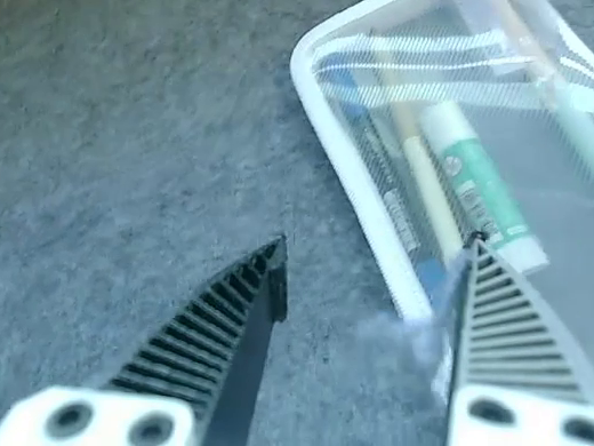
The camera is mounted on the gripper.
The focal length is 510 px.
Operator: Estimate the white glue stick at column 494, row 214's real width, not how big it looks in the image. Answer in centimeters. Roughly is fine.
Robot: I'd put it at 2 centimeters.
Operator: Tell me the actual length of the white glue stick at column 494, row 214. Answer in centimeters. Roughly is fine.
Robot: 8 centimeters end to end.
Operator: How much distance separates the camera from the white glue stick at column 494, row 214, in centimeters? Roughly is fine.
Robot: I'd estimate 21 centimeters.
